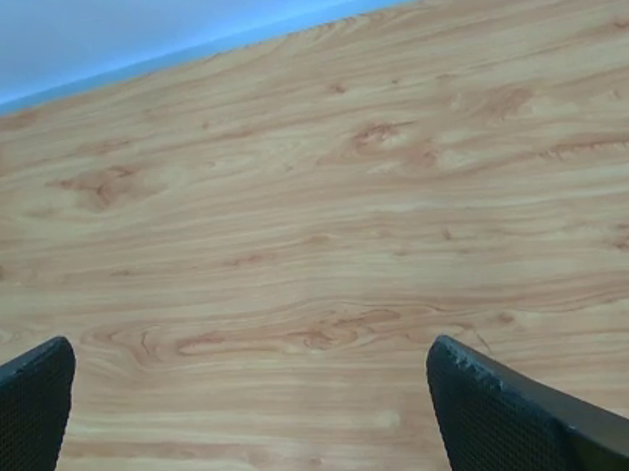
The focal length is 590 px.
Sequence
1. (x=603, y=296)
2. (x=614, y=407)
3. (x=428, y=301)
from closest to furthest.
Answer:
(x=614, y=407) → (x=603, y=296) → (x=428, y=301)

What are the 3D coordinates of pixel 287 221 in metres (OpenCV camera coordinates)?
(-0.026, -0.012, 0.556)

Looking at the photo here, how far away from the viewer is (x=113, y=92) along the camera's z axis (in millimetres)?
720

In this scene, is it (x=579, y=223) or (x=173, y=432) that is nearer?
(x=579, y=223)

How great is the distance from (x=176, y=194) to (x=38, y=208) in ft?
0.646

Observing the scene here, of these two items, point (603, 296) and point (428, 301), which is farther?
point (428, 301)

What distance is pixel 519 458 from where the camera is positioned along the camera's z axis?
0.335 ft

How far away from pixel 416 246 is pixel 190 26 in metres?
0.381

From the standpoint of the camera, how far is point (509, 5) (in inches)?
22.42

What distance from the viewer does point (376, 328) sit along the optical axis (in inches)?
19.08

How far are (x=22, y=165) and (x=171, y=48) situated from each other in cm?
24.3

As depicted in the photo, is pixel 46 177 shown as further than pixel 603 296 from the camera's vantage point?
Yes

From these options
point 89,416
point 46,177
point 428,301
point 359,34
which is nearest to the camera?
point 428,301

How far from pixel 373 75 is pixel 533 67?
0.143m

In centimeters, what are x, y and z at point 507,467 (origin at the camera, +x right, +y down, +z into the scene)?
(3.4, 4.2, 10.7)

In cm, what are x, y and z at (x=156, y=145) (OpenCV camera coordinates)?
(-17.7, -10.1, 65.6)

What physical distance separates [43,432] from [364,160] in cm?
46.0

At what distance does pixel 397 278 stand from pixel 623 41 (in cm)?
26.7

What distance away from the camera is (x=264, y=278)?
0.540 metres

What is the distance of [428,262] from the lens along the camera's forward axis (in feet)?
1.616

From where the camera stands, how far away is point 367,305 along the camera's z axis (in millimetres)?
496

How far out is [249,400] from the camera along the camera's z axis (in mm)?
495

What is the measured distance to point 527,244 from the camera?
0.472 metres
